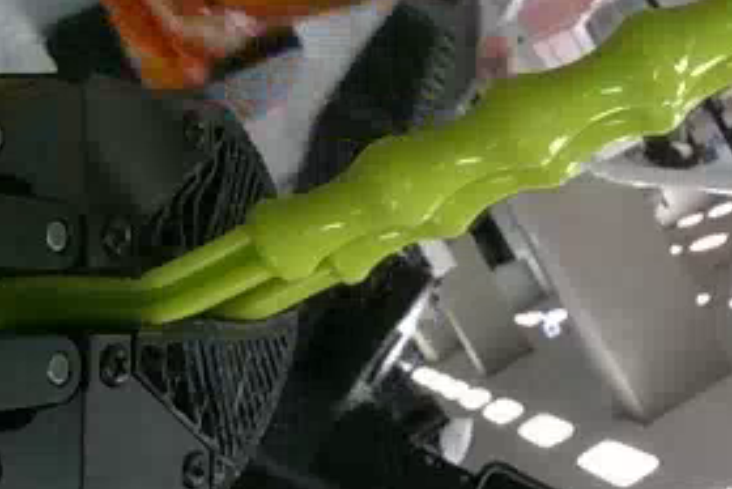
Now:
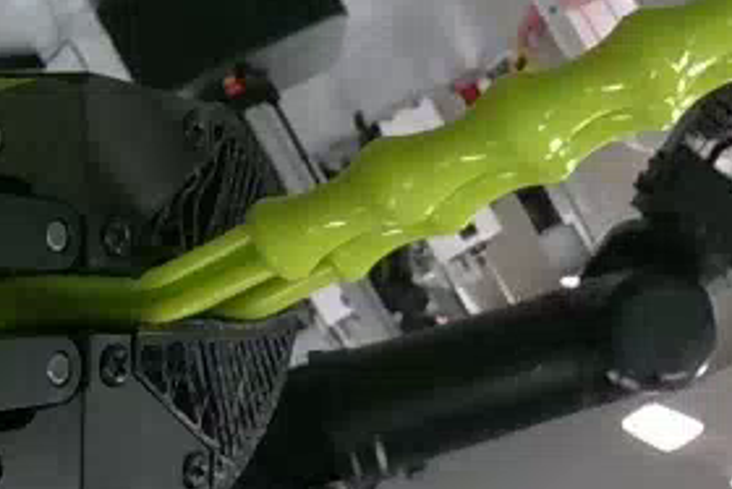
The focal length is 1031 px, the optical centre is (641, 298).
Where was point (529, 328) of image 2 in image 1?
moved
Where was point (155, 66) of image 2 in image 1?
hidden
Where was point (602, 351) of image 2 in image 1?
moved
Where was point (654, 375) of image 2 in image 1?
moved
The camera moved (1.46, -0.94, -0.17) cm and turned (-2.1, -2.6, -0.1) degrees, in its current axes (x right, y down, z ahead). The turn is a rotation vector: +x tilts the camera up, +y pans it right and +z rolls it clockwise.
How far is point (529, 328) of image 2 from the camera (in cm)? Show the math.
In image 1: it moved, so can't triangulate
Depth ≈ 57.8 cm
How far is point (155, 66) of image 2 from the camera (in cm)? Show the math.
In image 1: hidden, so can't triangulate
Depth ≈ 268.3 cm
